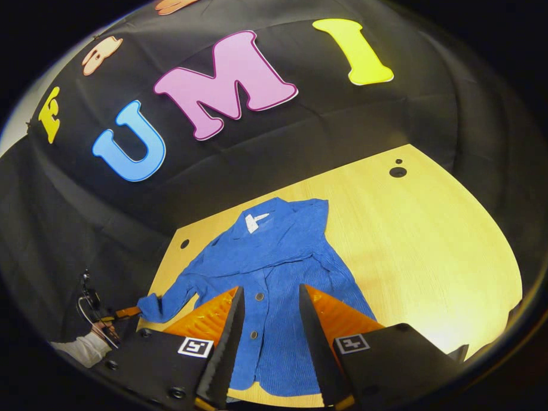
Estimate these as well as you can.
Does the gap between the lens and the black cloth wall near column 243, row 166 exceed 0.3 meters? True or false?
True.
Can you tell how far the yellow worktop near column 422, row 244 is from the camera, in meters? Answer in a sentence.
Along the camera's viewing axis, the yellow worktop near column 422, row 244 is 0.298 meters out.
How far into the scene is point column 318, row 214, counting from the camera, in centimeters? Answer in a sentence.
The z-distance from the camera to point column 318, row 214 is 50.4 centimeters.
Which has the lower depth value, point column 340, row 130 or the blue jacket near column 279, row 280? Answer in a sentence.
Looking at point column 340, row 130 and the blue jacket near column 279, row 280, what sits nearer the lens is the blue jacket near column 279, row 280.
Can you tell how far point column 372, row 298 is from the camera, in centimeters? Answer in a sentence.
Point column 372, row 298 lies at roughly 27.5 centimeters from the camera.
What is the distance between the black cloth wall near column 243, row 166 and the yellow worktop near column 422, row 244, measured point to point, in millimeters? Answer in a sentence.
The direct distance between the black cloth wall near column 243, row 166 and the yellow worktop near column 422, row 244 works out to 593 millimeters.
